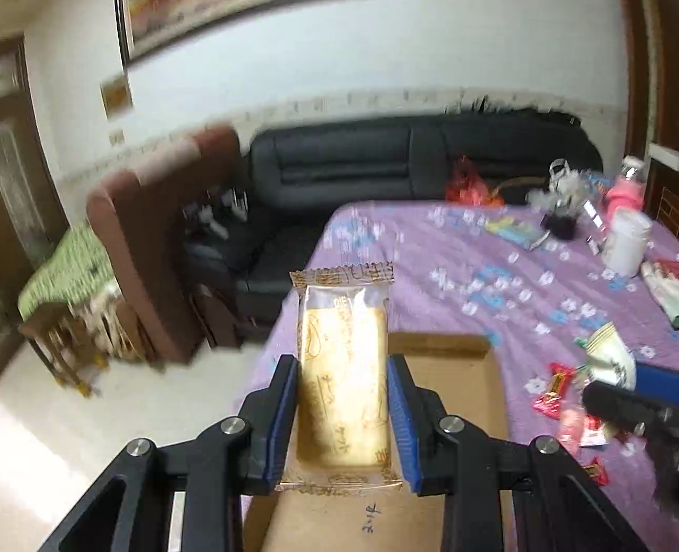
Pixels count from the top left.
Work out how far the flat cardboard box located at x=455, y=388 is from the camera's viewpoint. About 1.1 feet
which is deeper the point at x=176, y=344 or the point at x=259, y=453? The point at x=176, y=344
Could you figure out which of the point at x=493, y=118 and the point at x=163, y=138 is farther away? The point at x=163, y=138
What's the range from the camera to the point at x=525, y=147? About 4.1 feet
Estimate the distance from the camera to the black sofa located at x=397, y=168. About 4.6 feet
